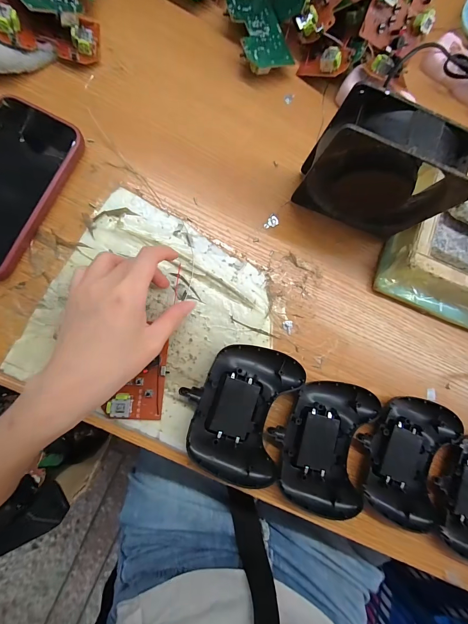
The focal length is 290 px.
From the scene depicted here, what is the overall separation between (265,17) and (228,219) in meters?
0.229

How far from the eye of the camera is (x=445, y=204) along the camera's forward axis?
244mm

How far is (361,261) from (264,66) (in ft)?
0.776

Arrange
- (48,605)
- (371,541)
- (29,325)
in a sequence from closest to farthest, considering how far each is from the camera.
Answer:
(29,325), (371,541), (48,605)

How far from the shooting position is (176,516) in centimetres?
36.2

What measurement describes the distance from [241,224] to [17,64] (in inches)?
10.37

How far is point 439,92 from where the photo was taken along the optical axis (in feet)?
1.202

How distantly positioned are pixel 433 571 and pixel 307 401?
22.2 cm

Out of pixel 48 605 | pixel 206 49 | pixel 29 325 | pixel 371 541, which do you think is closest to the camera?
pixel 29 325

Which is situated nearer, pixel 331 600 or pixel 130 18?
pixel 130 18

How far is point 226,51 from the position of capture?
12.75 inches

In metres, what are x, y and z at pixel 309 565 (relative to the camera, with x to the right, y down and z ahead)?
(0.095, 0.319, 0.361)

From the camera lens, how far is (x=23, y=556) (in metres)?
0.885

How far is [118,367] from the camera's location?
0.685 ft

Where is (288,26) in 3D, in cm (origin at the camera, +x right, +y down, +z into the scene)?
(6.1, -31.8, 31.9)

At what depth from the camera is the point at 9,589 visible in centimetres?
86.4

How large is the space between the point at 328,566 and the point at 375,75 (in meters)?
0.589

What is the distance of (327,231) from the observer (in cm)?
32.1

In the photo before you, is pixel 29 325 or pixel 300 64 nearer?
pixel 29 325

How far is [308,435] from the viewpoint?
0.280 m

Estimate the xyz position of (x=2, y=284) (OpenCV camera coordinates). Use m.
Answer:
(-0.213, -0.026, 0.264)

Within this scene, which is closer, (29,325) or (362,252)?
(29,325)

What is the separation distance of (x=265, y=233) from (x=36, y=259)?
0.226 meters
